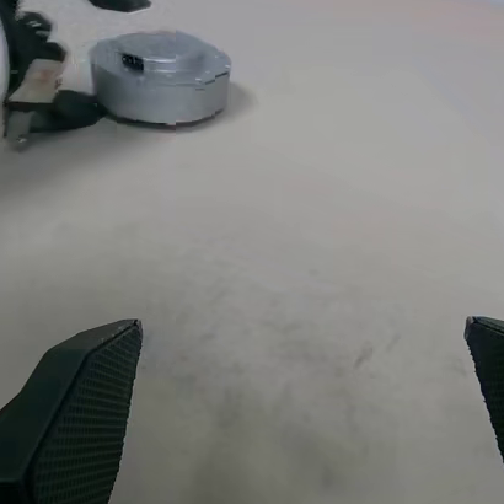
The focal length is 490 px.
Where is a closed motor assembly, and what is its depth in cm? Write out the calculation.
Pixel: (159, 74)
Edge pixels: (92, 78), (229, 78)
Span in pixels = 229 - 92 = 137 px
Real span: about 8.6 cm
Depth = focal length * real span / span in pixels = 490 * 8.6 / 137 = 30.8 cm
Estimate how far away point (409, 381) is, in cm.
15.8
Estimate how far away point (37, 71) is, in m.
0.249
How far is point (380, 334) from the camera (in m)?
0.175
